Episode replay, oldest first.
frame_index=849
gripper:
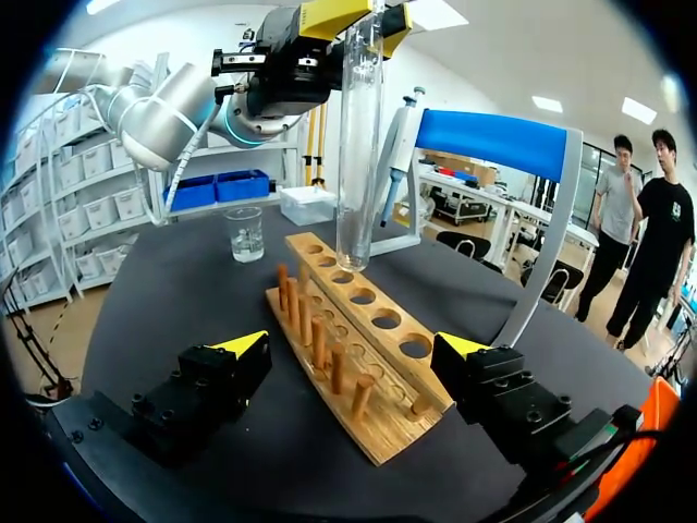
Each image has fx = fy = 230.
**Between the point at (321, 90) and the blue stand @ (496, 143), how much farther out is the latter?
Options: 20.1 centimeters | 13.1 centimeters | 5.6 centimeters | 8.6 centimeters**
5.6 centimeters

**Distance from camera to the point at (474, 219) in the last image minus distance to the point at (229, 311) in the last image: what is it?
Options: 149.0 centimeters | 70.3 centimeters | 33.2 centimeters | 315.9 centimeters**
315.9 centimeters

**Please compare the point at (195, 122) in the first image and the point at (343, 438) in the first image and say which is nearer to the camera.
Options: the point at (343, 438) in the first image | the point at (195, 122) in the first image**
the point at (343, 438) in the first image

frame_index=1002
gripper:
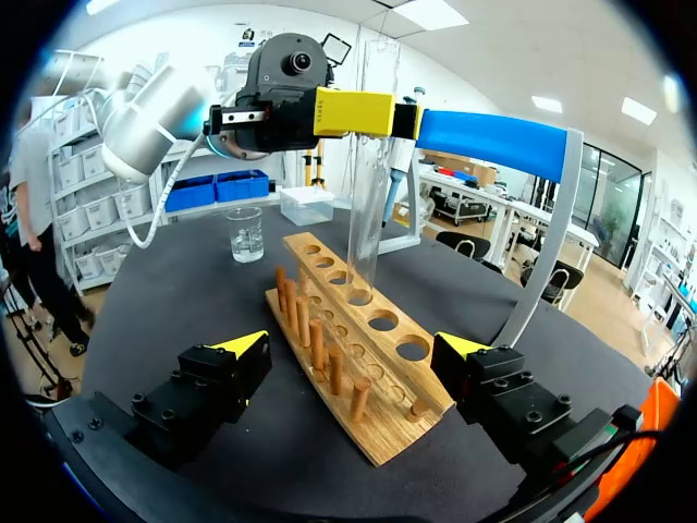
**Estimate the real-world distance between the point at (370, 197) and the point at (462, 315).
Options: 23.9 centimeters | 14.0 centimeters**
23.9 centimeters

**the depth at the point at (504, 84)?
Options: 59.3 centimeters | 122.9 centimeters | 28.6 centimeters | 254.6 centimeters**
254.6 centimeters

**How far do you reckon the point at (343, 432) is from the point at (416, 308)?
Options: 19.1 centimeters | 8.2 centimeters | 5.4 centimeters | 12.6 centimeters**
19.1 centimeters

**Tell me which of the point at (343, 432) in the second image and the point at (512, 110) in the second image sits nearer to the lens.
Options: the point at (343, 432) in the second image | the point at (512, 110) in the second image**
the point at (343, 432) in the second image

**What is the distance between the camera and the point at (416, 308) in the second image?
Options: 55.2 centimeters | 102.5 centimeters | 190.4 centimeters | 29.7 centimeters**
29.7 centimeters

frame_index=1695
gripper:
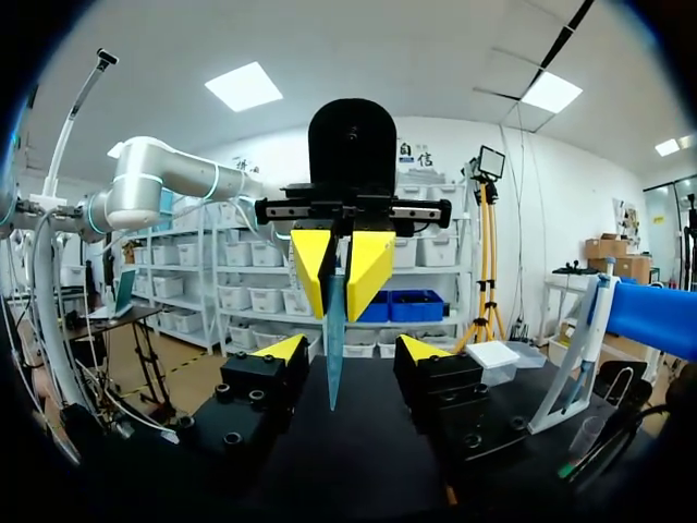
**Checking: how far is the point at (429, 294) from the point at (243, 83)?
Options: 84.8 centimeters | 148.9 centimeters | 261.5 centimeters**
261.5 centimeters

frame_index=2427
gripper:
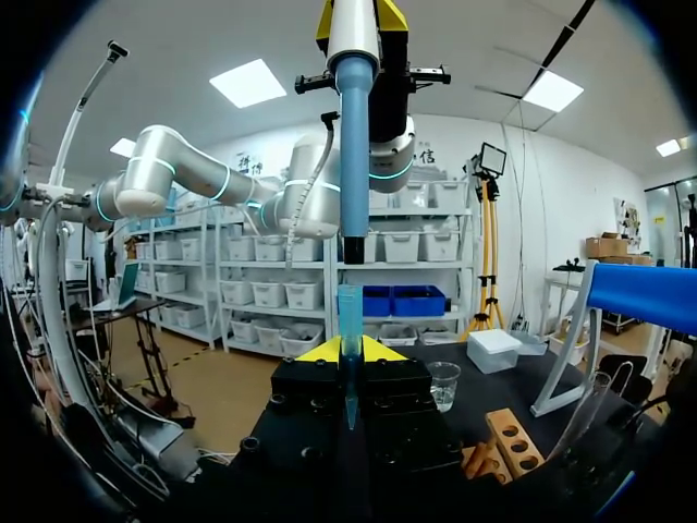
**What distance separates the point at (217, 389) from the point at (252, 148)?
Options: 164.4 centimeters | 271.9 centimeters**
271.9 centimeters

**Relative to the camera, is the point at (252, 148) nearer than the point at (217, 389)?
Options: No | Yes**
No

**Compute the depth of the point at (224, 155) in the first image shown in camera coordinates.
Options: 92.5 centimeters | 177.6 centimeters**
177.6 centimeters

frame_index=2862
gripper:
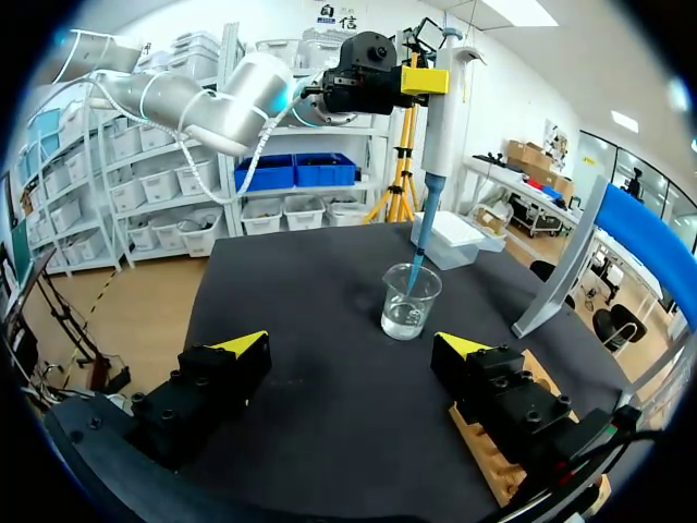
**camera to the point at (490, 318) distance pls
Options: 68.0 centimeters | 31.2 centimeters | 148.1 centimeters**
31.2 centimeters

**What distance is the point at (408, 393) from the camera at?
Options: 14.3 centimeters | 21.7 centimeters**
21.7 centimeters

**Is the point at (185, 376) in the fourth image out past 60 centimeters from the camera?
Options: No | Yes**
Yes

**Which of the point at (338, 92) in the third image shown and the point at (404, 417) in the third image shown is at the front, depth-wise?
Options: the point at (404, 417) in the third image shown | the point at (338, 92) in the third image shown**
the point at (404, 417) in the third image shown

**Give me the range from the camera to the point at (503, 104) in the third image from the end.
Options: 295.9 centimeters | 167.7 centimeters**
167.7 centimeters

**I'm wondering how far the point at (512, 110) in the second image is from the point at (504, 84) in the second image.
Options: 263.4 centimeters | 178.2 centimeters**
178.2 centimeters

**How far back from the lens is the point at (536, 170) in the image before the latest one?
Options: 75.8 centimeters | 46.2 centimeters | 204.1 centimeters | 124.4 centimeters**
204.1 centimeters

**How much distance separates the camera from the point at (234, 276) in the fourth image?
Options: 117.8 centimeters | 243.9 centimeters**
243.9 centimeters

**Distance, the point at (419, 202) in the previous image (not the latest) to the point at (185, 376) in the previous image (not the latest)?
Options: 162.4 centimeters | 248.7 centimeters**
248.7 centimeters

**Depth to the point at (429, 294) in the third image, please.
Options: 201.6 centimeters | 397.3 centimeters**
201.6 centimeters

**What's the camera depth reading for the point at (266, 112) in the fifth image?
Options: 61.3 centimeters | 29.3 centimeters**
29.3 centimeters

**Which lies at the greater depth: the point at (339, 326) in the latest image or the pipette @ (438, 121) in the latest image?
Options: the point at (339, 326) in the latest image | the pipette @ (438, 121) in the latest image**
the point at (339, 326) in the latest image

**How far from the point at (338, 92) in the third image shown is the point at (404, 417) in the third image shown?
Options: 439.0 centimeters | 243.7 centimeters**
243.7 centimeters

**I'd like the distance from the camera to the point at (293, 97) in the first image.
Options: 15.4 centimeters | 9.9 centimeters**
15.4 centimeters

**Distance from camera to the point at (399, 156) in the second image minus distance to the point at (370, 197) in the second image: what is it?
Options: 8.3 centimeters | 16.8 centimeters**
16.8 centimeters

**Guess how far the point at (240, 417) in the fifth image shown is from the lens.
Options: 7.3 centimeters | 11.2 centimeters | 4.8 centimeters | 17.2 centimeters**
17.2 centimeters

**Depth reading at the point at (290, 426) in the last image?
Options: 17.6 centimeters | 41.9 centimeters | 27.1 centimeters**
17.6 centimeters

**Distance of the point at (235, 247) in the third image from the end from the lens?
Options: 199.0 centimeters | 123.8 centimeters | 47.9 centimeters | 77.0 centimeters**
199.0 centimeters

